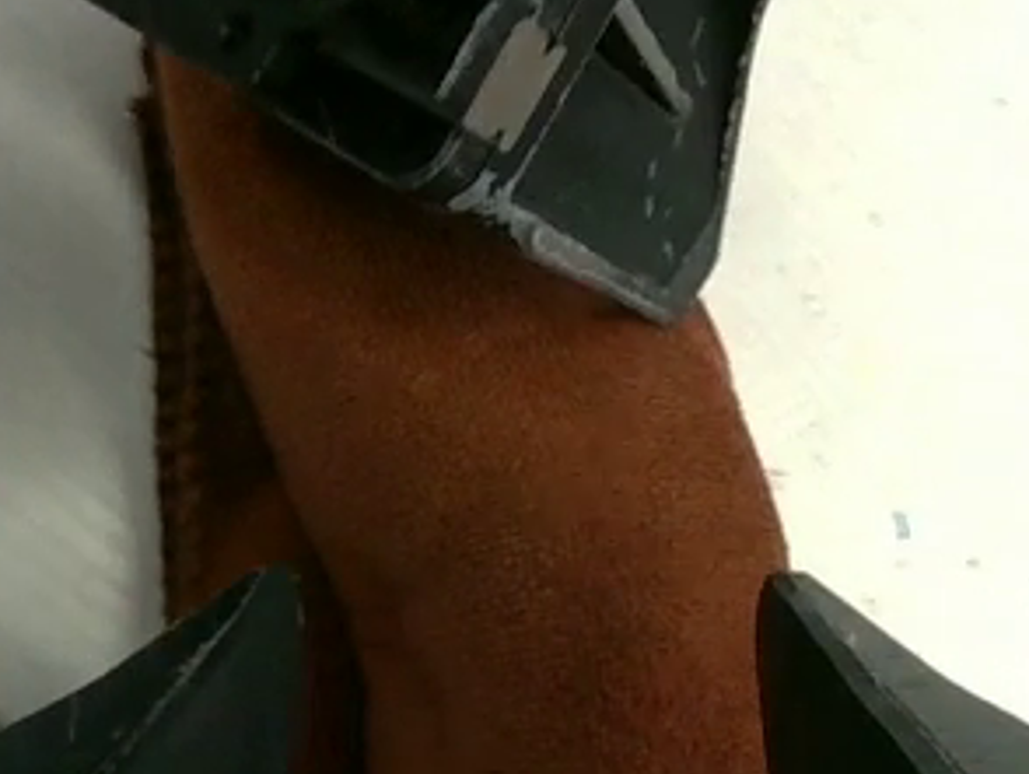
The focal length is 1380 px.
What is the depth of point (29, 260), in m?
0.203
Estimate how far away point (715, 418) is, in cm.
18.6
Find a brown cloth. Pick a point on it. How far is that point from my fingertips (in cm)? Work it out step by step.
Where the fingertips would meet: at (526, 608), depth ≈ 14.9 cm
Brown cloth: at (505, 481), depth ≈ 17.0 cm
Forward = object depth − fingertip depth = 17.0 − 14.9 = 2.1 cm
Right of the fingertips ≈ -0.3 cm
Down from the fingertips ≈ -1.3 cm
Total distance = √(forward² + right² + down²) = √(2.1² + (-0.3)² + (-1.3)²) = 2.5 cm
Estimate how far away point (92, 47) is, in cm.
21.1
